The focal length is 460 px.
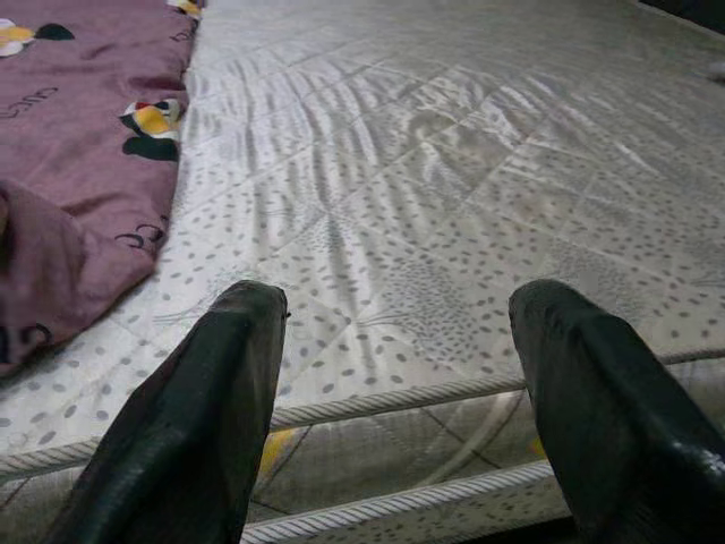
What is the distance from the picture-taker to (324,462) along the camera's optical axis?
0.280 metres

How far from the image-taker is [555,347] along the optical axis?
0.082 meters

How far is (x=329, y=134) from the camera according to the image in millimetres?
562

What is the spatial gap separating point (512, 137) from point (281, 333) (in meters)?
0.570

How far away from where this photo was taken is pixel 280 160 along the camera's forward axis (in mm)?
507

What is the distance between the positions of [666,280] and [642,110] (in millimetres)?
436

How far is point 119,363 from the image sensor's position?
0.294 meters

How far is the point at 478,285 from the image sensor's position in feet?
1.254

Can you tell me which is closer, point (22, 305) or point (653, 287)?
point (22, 305)

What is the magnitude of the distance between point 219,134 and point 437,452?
0.425 meters

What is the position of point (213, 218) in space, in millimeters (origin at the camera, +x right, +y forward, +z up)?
(-136, 418, 44)

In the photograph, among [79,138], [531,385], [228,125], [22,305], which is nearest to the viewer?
[531,385]

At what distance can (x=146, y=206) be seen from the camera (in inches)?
15.22

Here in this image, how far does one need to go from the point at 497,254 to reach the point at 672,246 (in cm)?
18.2

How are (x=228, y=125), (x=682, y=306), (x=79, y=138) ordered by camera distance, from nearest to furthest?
(x=682, y=306)
(x=79, y=138)
(x=228, y=125)

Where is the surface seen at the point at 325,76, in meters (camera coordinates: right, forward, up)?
(-0.057, 0.698, 0.287)

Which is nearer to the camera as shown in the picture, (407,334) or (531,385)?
(531,385)

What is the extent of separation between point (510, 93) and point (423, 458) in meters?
0.604

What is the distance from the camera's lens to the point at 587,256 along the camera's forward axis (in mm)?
423

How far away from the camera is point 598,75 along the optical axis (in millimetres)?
830

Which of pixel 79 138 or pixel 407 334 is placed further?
pixel 79 138

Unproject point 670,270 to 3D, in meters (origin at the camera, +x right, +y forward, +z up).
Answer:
(0.279, 0.417, -0.004)

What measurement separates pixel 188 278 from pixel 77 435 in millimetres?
135
